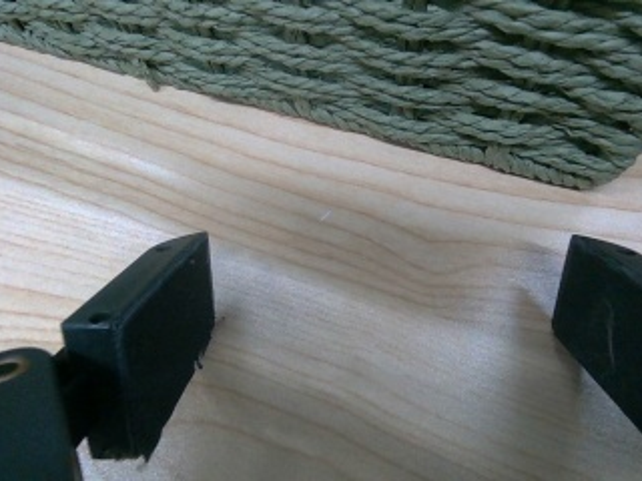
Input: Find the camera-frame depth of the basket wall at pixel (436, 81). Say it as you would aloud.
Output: Ten centimetres
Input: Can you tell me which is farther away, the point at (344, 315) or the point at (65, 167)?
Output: The point at (65, 167)
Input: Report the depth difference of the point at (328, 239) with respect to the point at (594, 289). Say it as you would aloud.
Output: Four centimetres
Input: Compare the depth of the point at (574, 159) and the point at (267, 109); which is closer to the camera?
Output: The point at (574, 159)
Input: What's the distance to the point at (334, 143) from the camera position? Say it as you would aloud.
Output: Twelve centimetres
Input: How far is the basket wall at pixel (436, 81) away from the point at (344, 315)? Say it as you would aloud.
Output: Six centimetres
